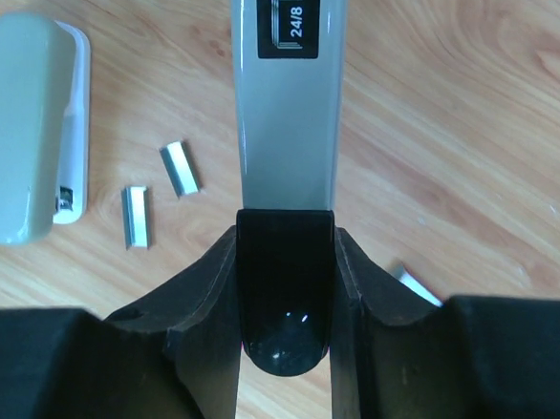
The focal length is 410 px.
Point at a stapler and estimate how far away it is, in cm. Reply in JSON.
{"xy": [290, 123], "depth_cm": 10.2}
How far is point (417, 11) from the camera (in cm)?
20.6
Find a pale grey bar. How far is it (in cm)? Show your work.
Location: (22, 123)
Opposite edges: (27, 243), (42, 16)
Size in pixels = sqrt((42 - 27)^2 + (243 - 16)^2) = 227 px
Actual size ≈ 10.1 cm
Depth = focal length * actual size / size in pixels = 410 * 10.1 / 227 = 18.2 cm
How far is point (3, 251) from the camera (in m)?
0.242
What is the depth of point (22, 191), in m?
0.179
